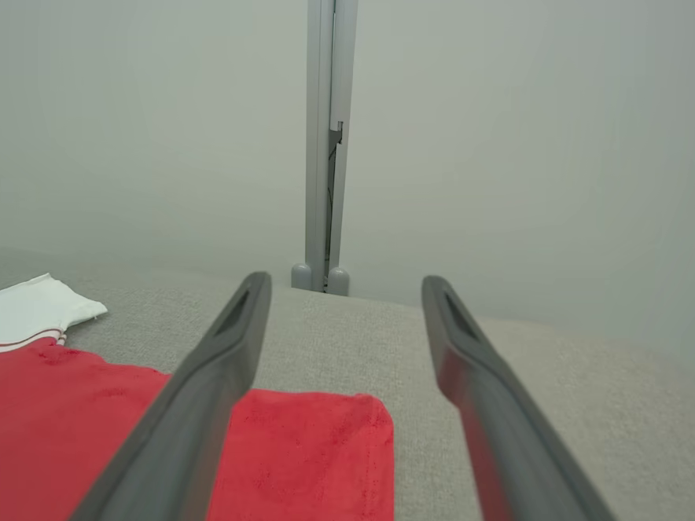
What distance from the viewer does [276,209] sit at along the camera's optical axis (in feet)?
2.215

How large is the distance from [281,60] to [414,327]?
1.433 feet

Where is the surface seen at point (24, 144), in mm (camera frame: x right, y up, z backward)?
(-608, 220, -711)

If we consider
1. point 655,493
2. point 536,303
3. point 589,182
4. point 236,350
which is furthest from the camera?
point 536,303

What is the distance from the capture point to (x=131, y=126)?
0.654 m

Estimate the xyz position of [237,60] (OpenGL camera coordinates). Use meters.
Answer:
(-0.164, 0.300, -0.575)

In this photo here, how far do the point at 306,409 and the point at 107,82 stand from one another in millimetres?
658

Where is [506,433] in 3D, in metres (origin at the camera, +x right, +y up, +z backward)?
(0.027, -0.029, -0.064)

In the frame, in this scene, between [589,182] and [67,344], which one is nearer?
[67,344]

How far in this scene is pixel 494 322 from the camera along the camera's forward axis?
40.7 centimetres

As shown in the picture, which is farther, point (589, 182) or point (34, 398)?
point (589, 182)

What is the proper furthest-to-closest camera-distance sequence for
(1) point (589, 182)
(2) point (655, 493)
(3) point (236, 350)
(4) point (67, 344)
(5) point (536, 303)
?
(5) point (536, 303) → (1) point (589, 182) → (4) point (67, 344) → (2) point (655, 493) → (3) point (236, 350)

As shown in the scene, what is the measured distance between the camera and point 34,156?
71.9 cm

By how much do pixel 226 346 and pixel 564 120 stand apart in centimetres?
59.6

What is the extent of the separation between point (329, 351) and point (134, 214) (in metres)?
0.589

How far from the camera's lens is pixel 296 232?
27.17 inches

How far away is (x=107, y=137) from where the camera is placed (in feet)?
2.205

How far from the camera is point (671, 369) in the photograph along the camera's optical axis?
35.6 centimetres

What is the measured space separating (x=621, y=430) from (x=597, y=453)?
3.8cm

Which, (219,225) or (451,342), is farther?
(219,225)

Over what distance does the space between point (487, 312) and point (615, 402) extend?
38.7cm

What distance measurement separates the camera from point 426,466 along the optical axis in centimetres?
23.7

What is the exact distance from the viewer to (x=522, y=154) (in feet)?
1.837
